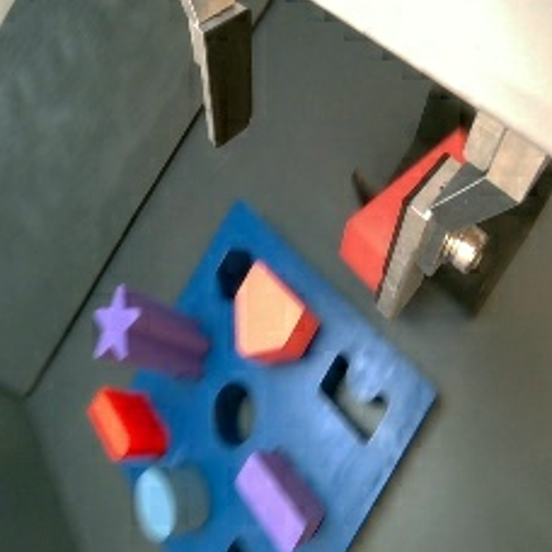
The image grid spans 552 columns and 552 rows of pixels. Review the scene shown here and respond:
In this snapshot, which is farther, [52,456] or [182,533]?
[52,456]

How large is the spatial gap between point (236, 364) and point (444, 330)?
0.187 metres

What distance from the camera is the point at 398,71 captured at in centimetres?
40.1

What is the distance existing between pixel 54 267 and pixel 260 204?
277 millimetres

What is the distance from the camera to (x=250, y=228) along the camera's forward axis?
14.62 inches

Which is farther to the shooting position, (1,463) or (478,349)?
(1,463)

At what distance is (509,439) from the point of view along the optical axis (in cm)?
29.6

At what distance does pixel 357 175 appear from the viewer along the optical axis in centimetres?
31.3

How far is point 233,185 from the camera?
45.3 cm

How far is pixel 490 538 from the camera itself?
28.7cm

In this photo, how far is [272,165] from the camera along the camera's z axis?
437mm

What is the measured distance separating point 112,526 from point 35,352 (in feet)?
0.684

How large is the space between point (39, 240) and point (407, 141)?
44.4 centimetres

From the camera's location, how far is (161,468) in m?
0.304

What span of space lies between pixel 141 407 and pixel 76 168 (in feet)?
0.832

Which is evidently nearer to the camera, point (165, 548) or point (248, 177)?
point (165, 548)

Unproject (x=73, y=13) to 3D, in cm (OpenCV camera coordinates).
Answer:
(-23.3, -22.7, 43.4)

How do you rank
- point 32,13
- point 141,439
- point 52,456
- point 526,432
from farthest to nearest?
point 52,456 > point 32,13 > point 141,439 > point 526,432

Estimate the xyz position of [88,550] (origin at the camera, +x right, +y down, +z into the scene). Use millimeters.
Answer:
(-211, 232, 424)

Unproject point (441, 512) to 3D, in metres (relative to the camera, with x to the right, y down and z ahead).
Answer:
(0.134, 0.143, 0.303)

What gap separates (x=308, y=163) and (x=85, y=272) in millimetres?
309

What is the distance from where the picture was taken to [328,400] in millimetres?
330

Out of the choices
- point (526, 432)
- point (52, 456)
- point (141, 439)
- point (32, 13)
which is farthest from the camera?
point (52, 456)
